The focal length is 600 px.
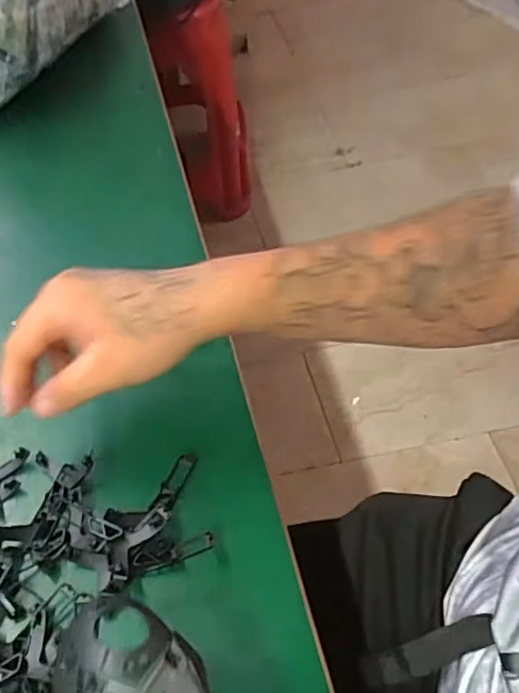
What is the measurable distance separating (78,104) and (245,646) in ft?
2.00

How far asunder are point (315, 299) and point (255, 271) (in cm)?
4.1

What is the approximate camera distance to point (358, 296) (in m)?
0.39

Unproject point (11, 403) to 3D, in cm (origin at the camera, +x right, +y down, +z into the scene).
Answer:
(-15.8, 3.7, 36.4)

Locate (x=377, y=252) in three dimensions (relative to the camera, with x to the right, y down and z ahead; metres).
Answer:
(0.068, -0.051, 0.397)

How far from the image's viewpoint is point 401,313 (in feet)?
1.33

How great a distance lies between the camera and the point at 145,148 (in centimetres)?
69.5

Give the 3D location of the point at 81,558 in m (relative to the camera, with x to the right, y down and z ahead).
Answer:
(-0.120, 0.143, 0.374)

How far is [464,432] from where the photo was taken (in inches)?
51.08

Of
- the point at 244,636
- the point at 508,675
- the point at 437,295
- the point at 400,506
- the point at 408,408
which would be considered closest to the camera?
the point at 508,675

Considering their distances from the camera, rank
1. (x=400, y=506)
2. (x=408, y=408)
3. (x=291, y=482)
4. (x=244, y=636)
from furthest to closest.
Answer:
1. (x=408, y=408)
2. (x=291, y=482)
3. (x=400, y=506)
4. (x=244, y=636)

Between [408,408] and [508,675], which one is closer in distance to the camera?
[508,675]

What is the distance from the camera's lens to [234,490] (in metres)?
0.42

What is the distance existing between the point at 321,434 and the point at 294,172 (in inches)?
32.52

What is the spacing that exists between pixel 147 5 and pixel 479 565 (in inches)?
48.52

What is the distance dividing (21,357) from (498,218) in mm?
297

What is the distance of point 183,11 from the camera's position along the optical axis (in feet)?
4.48

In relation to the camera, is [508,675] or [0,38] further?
[0,38]

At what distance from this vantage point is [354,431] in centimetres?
129.7

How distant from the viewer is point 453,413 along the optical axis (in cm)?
132.2

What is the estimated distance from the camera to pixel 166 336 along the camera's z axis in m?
0.36

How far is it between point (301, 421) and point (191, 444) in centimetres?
86.2
